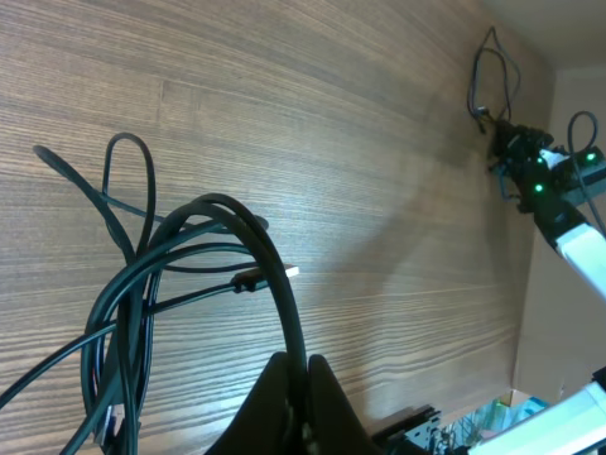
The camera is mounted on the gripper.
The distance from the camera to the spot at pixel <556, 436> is 50.9 cm.
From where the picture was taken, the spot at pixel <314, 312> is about 52.8 cm away.
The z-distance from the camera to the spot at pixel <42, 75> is 30.6 cm.
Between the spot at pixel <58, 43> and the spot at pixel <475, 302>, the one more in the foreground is the spot at pixel <58, 43>.
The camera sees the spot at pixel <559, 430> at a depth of 51.0 cm.
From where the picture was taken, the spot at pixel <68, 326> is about 33.8 cm away.
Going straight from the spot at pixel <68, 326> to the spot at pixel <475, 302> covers 73.7 cm.
